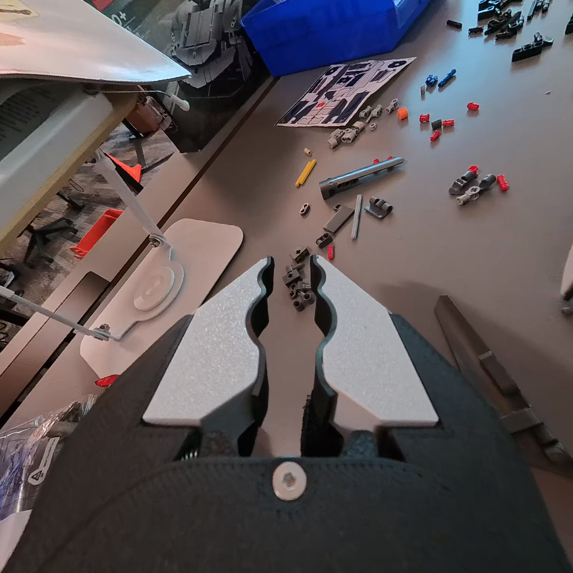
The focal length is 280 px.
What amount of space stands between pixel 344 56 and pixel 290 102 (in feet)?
0.36

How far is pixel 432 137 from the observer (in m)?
0.27

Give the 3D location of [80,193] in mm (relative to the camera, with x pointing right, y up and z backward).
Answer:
(-2648, 1204, -3644)

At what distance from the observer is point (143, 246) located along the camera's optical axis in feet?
1.46

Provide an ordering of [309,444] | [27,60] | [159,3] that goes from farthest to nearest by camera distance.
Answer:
1. [159,3]
2. [27,60]
3. [309,444]

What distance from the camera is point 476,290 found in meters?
0.18

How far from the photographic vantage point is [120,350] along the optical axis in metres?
0.32

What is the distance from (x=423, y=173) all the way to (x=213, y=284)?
241mm

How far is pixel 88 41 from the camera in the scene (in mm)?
263

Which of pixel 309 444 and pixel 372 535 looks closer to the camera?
pixel 372 535

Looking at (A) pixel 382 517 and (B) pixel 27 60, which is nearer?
(A) pixel 382 517

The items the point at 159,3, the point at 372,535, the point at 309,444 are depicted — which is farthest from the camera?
the point at 159,3

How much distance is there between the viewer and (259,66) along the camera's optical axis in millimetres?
570

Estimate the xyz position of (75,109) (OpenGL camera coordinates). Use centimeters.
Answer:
(-16.6, 13.9, -22.3)

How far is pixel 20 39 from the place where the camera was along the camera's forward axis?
0.23 m

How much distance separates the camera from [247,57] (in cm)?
54.5

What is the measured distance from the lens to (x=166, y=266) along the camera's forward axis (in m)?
0.37

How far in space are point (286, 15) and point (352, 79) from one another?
0.16 metres

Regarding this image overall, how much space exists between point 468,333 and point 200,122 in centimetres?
56.1

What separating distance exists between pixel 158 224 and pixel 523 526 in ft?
1.66

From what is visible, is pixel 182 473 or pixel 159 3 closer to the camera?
pixel 182 473

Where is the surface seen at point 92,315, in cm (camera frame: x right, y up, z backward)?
(-27.4, -4.1, -39.9)

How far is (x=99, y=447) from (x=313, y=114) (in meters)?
0.47
